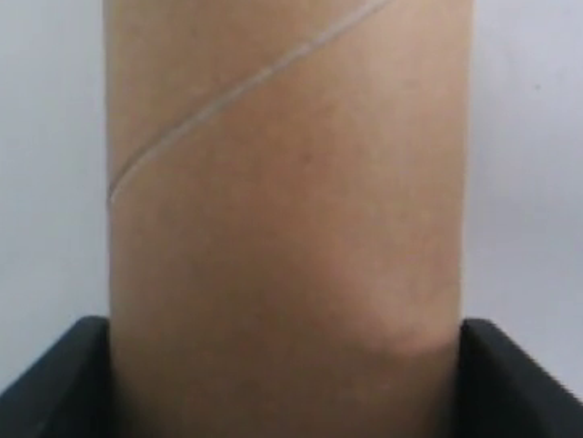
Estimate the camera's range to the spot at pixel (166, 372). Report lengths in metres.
roughly 0.096 m
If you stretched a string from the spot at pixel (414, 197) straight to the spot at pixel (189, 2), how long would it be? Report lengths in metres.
roughly 0.034 m
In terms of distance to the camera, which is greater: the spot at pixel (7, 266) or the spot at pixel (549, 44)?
the spot at pixel (7, 266)
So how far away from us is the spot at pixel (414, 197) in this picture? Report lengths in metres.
roughly 0.093 m
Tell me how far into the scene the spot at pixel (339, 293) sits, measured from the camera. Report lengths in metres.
roughly 0.091 m
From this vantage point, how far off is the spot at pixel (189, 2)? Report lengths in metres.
roughly 0.086 m
